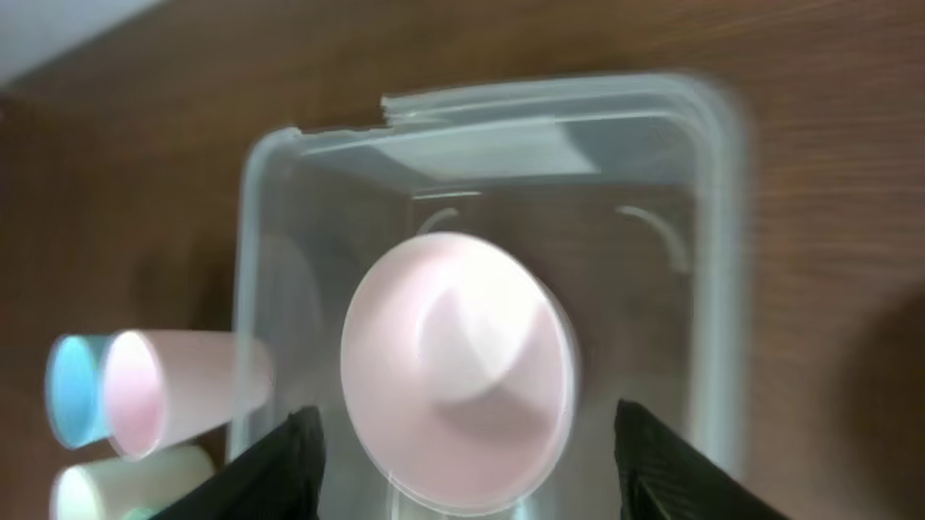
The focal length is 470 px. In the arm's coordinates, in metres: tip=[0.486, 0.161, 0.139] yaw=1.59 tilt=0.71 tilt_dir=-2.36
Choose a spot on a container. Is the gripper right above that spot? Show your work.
Container: at (586, 168)
Spot straight below the gripper: (616, 351)
Offset right in the picture ≈ -0.004 m
Offset up in the picture ≈ 0.080 m
Picture right, in the arm's axes = (cos(yaw), sin(yaw)) = (cos(1.59), sin(1.59)) = (-0.019, 1.000)
Picture up, in the arm's axes = (-sin(yaw), cos(yaw)) = (-1.000, -0.019)
Move = offset right * picture right + offset up * picture up = -0.004 * (-0.019, 1.000) + 0.080 * (-1.000, -0.019) = (-0.080, -0.006) m
Goal = tip + move = (0.486, 0.161) + (-0.080, -0.006) = (0.406, 0.155) m
Length of the move = sqrt((-0.080)^2 + (-0.006)^2) = 0.080 m
Lined up (within 0.02 m)? 0.080 >= 0.02, so no
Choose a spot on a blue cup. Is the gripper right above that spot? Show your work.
Blue cup: at (78, 351)
Spot straight below the gripper: (616, 351)
Offset right in the picture ≈ -0.364 m
Offset up in the picture ≈ -0.019 m
Picture right, in the arm's axes = (cos(yaw), sin(yaw)) = (cos(1.59), sin(1.59)) = (-0.019, 1.000)
Picture up, in the arm's axes = (-sin(yaw), cos(yaw)) = (-1.000, -0.019)
Move = offset right * picture right + offset up * picture up = -0.364 * (-0.019, 1.000) + (-0.019) * (-1.000, -0.019) = (0.026, -0.364) m
Goal = tip + move = (0.486, 0.161) + (0.026, -0.364) = (0.512, -0.203) m
Length of the move = sqrt(0.026^2 + (-0.364)^2) = 0.365 m
Lined up (within 0.02 m)? 0.365 >= 0.02, so no
